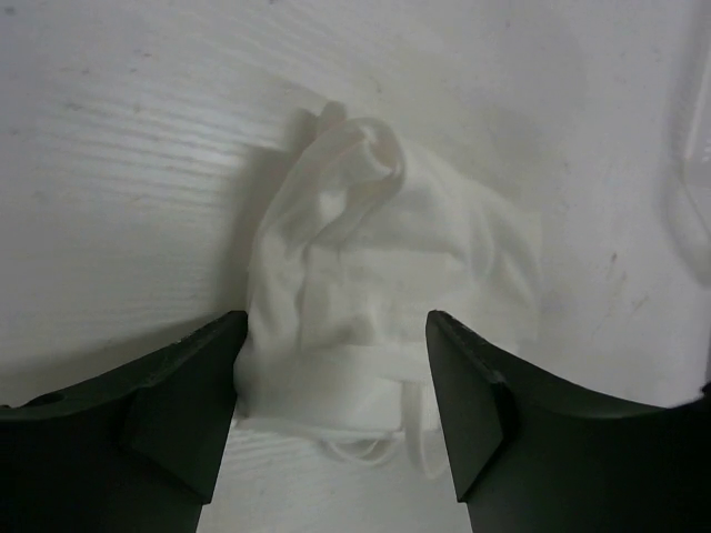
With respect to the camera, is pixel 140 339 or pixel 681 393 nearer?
pixel 140 339

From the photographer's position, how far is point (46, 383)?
118 mm

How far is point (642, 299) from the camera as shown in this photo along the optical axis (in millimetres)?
411

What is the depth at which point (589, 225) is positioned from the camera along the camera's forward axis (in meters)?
0.323

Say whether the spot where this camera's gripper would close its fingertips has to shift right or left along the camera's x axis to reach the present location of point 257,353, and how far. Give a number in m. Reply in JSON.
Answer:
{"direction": "left", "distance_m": 0.025}

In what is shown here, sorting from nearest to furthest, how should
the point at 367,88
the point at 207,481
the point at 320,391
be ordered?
1. the point at 207,481
2. the point at 320,391
3. the point at 367,88

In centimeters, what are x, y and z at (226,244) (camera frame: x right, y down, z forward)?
(-4.1, -0.9, 14.7)

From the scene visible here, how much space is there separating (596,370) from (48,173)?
0.392 meters

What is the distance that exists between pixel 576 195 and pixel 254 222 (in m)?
0.249

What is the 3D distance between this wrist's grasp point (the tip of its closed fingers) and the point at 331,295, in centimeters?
1.1

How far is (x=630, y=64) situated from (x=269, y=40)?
0.328 meters

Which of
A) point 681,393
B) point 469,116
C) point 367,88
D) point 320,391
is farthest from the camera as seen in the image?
point 681,393

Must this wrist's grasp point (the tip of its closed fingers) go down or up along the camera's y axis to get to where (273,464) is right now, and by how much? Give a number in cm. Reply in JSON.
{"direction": "down", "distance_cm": 5.8}

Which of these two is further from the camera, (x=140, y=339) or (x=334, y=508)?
(x=334, y=508)

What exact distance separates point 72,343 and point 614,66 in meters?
0.387

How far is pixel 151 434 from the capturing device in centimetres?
8.1

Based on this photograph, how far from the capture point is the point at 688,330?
0.523 m

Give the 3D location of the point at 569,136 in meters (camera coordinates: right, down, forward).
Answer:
(0.149, -0.092, 0.289)

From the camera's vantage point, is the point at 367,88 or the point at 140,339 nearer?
the point at 140,339

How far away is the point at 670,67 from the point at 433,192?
39.6 cm

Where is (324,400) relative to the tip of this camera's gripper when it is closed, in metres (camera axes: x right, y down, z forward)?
(-0.003, 0.030, 0.008)

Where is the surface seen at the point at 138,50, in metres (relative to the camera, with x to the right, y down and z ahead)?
(-0.061, -0.064, 0.124)

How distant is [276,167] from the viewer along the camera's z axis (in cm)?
15.5

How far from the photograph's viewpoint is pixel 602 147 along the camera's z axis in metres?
0.323

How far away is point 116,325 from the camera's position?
0.128m

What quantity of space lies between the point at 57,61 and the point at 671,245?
539 mm

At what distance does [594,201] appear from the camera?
32.4cm
